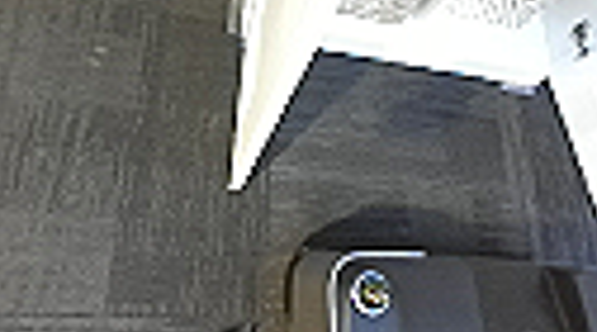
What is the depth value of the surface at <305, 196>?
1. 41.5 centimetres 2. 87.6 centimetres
2
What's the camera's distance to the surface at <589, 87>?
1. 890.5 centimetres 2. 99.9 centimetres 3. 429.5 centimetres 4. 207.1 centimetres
2
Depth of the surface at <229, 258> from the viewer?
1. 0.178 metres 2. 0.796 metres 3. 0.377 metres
2
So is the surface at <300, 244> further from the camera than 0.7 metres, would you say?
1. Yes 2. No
1
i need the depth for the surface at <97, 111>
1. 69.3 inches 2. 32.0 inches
2
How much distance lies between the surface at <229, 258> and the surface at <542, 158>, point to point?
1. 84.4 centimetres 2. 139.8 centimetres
1
